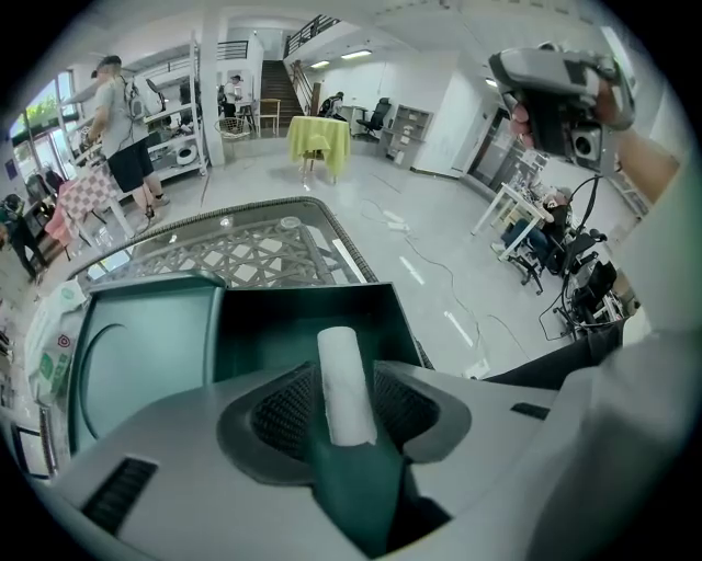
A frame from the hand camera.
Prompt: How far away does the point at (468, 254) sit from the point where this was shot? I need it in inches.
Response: 59.1in.

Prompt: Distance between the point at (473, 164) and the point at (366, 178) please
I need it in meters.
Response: 4.603m.

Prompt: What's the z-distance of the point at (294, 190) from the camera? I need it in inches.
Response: 64.2in.

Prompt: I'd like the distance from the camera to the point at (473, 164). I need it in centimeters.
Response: 383.9cm.

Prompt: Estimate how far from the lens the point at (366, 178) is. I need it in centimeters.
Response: 218.8cm.

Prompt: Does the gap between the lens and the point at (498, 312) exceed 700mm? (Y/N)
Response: Y.

